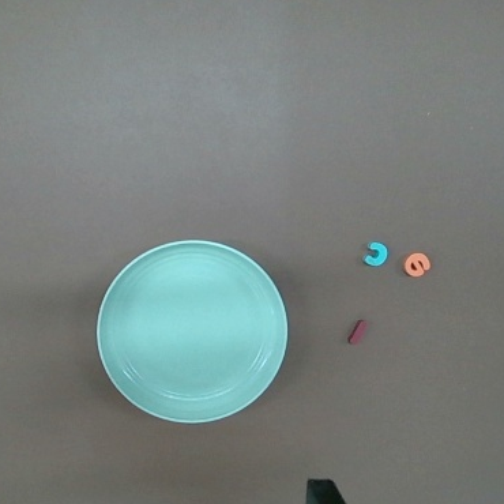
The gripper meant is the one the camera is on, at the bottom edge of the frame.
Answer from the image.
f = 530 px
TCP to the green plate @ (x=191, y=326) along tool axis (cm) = 40
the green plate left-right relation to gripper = right
